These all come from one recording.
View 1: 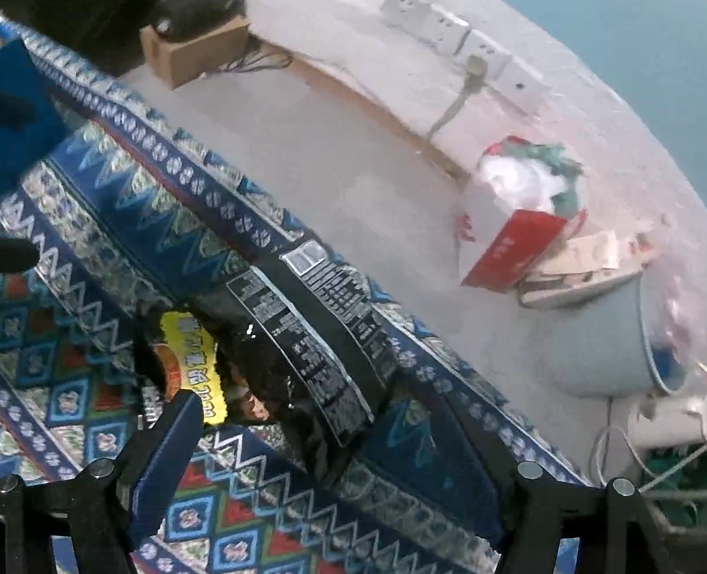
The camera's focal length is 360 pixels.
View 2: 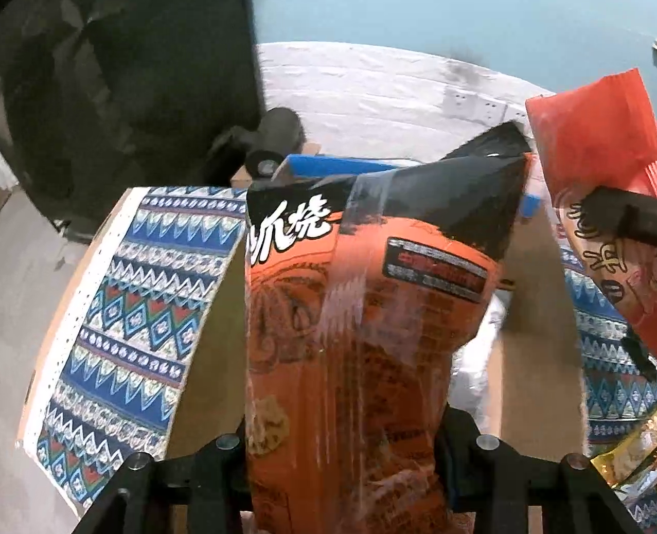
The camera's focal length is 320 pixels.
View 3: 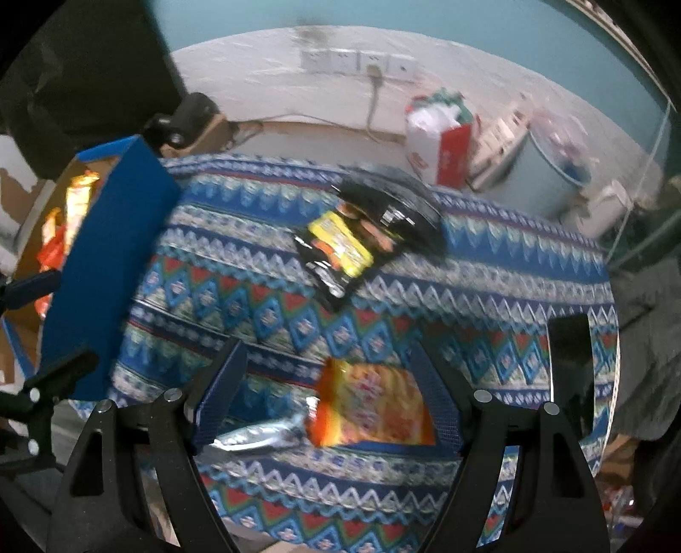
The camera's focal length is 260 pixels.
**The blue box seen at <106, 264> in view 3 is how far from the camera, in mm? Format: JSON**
{"estimate_mm": 205}

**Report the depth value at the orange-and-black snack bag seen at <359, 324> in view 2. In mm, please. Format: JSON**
{"estimate_mm": 68}

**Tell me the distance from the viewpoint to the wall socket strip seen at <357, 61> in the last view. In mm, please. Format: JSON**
{"estimate_mm": 558}

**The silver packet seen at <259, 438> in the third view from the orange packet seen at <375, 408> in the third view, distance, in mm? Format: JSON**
{"estimate_mm": 97}

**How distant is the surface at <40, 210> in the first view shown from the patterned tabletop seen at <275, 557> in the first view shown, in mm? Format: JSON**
{"estimate_mm": 286}

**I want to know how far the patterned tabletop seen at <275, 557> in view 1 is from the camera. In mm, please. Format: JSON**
{"estimate_mm": 173}

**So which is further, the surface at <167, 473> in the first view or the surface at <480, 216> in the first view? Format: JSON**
{"estimate": "surface at <480, 216> in the first view"}

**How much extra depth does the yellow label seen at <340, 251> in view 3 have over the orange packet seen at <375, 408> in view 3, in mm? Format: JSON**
{"estimate_mm": 57}

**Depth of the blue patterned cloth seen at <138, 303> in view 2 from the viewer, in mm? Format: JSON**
{"estimate_mm": 310}

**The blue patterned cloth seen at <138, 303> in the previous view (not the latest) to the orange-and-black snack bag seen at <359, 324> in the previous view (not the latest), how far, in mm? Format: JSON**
{"estimate_mm": 331}

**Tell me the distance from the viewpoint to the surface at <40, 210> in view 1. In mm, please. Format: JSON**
{"estimate_mm": 178}

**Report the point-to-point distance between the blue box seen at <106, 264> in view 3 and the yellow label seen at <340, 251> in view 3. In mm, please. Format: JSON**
{"estimate_mm": 251}

